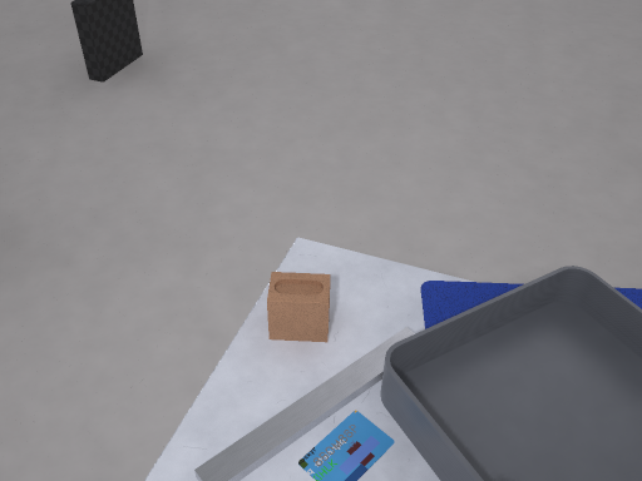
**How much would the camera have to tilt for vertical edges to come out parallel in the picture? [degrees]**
roughly 40°

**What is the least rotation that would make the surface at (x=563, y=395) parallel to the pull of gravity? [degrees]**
roughly 90°

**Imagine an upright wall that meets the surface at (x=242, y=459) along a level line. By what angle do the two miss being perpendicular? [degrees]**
roughly 0°

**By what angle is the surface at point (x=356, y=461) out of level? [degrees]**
roughly 0°

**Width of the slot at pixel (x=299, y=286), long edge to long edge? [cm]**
roughly 2.4 cm

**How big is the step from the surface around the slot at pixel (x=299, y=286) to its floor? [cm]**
roughly 0.7 cm

